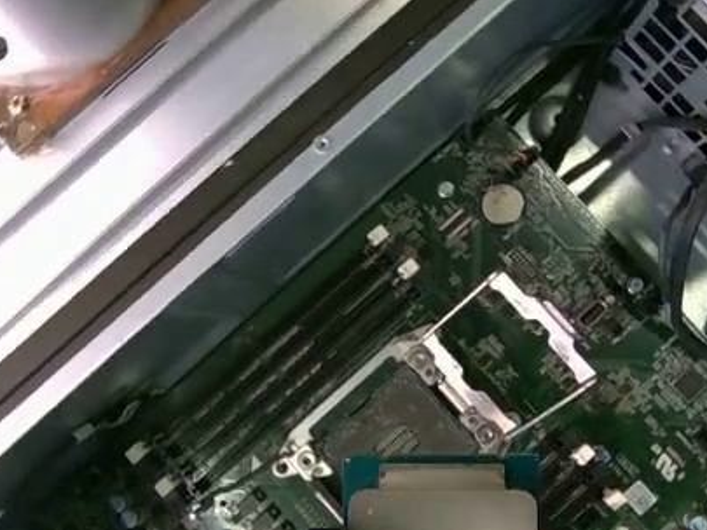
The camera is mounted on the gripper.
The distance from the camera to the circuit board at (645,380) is 12.4 in.
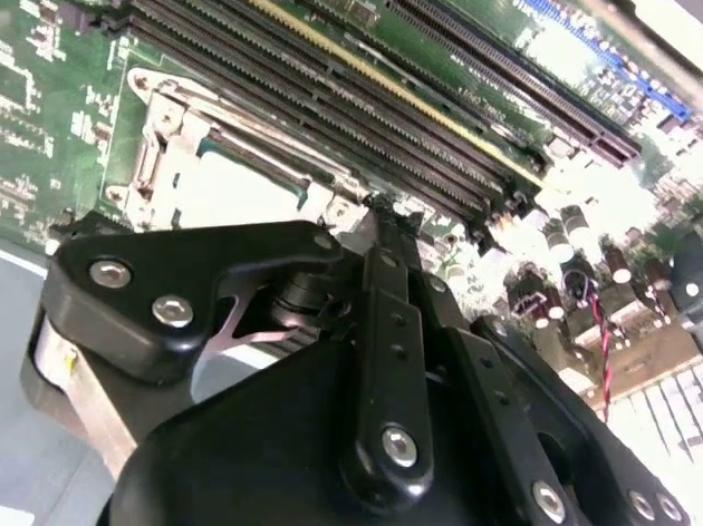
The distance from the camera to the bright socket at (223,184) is 6.5 in.
